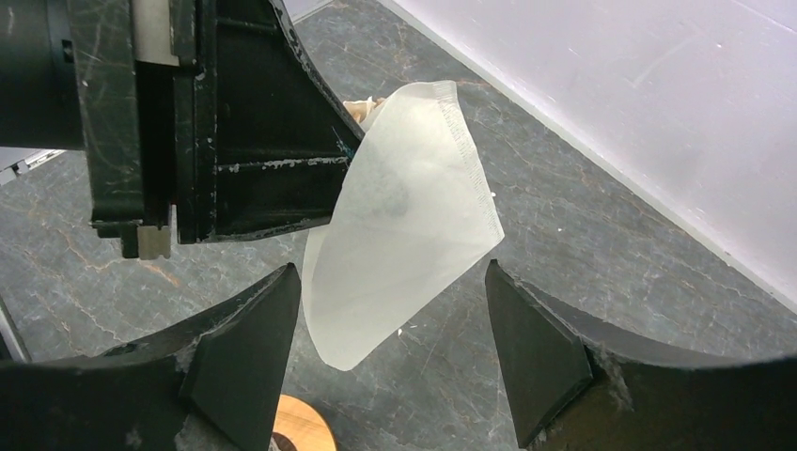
Are my fingertips within 1.3 cm of the white paper coffee filter at (414,229)?
Options: Yes | No
No
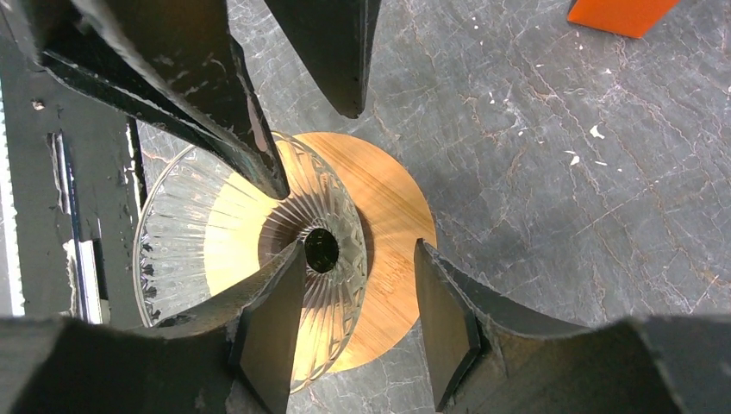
Are my fingertips within 3 cm of the round tan wooden collar at (379,183)?
Options: Yes | No
No
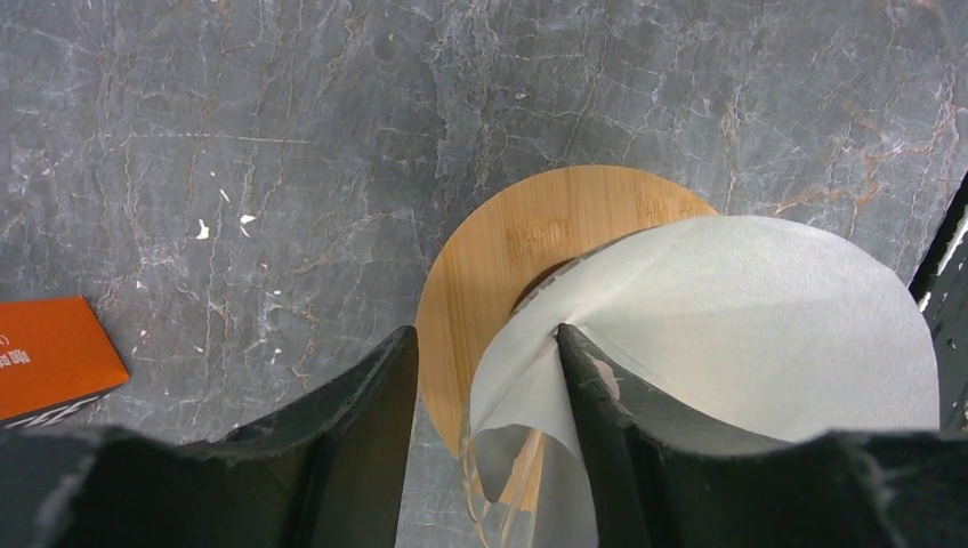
Are my fingertips within 3.3 cm of the white paper coffee filter at (700,279)?
Options: Yes | No
No
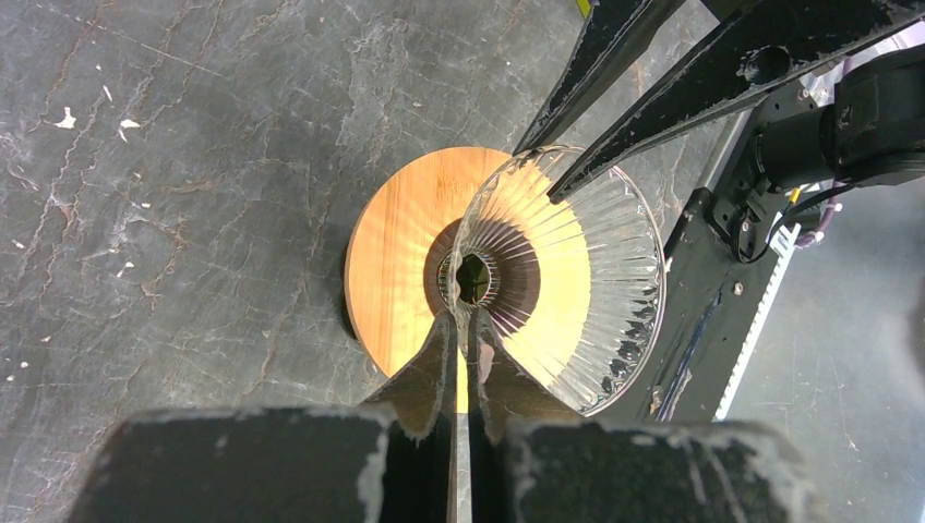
Are my fingertips within 4 cm of the filter at (556,266)?
Options: No | Yes
No
